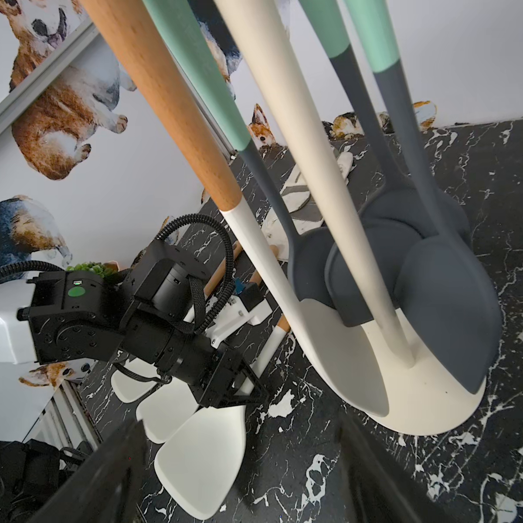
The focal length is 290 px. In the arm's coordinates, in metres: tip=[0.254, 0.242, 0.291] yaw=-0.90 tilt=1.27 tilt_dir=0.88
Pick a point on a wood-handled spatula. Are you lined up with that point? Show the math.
Wood-handled spatula: pixel (288, 289)
Where the gripper would land if it went straight down: (409, 514)
Offset right in the picture: about 0.000 m
Offset up in the picture: about 0.090 m
Picture right, in the arm's axes = (cos(yaw), sin(yaw)) = (cos(-0.90), sin(-0.90)) = (0.622, -0.783)
Picture up, in the arm's axes = (-sin(yaw), cos(yaw)) = (0.783, 0.622)
Move = offset right * picture right + offset up * picture up = 0.000 * (0.622, -0.783) + 0.090 * (0.783, 0.622) = (0.070, 0.056) m
Goal = tip + move = (0.254, 0.242) + (0.070, 0.056) = (0.324, 0.298) m
Length of the move = sqrt(0.070^2 + 0.056^2) = 0.090 m
Lined up (within 0.02 m)? 0.090 >= 0.02, so no
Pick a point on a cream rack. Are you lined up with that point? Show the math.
Cream rack: pixel (433, 408)
Where the gripper would land if it went straight down: (409, 514)
Offset right in the picture: about 0.050 m
Offset up in the picture: about 0.076 m
Picture right, in the arm's axes = (cos(yaw), sin(yaw)) = (cos(-0.90), sin(-0.90)) = (0.622, -0.783)
Picture up, in the arm's axes = (-sin(yaw), cos(yaw)) = (0.783, 0.622)
Move = offset right * picture right + offset up * picture up = 0.050 * (0.622, -0.783) + 0.076 * (0.783, 0.622) = (0.091, 0.008) m
Goal = tip + move = (0.254, 0.242) + (0.091, 0.008) = (0.345, 0.250) m
Length of the move = sqrt(0.091^2 + 0.008^2) = 0.091 m
Lined up (within 0.02 m)? 0.091 >= 0.02, so no
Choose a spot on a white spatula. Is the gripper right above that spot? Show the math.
White spatula: pixel (197, 457)
Where the gripper would land if it went straight down: (409, 514)
Offset right in the picture: about -0.219 m
Offset up in the picture: about 0.056 m
Picture right, in the arm's axes = (cos(yaw), sin(yaw)) = (cos(-0.90), sin(-0.90)) = (0.622, -0.783)
Picture up, in the arm's axes = (-sin(yaw), cos(yaw)) = (0.783, 0.622)
Move = offset right * picture right + offset up * picture up = -0.219 * (0.622, -0.783) + 0.056 * (0.783, 0.622) = (-0.092, 0.206) m
Goal = tip + move = (0.254, 0.242) + (-0.092, 0.206) = (0.162, 0.448) m
Length of the move = sqrt((-0.092)^2 + 0.206^2) = 0.226 m
Lined up (within 0.02 m)? 0.226 >= 0.02, so no
